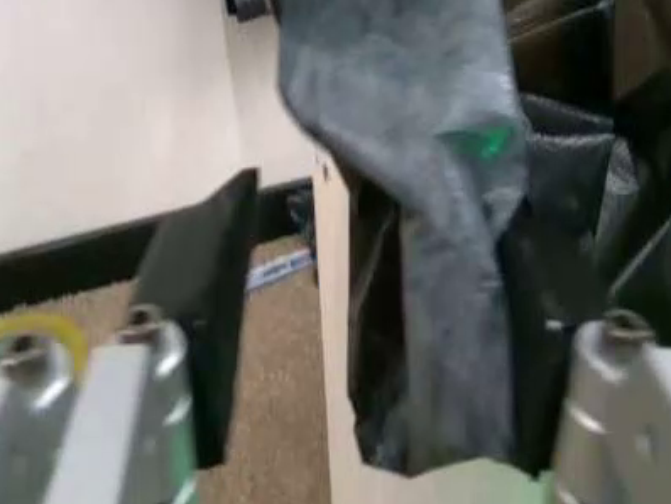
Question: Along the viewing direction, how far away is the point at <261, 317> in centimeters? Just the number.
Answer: 57.3

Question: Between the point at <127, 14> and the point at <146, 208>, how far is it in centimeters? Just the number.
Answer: 15.8

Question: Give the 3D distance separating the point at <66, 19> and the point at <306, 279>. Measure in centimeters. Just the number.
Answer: 31.3

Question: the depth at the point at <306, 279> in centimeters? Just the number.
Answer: 61.5

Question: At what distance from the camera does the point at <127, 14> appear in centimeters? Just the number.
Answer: 51.8

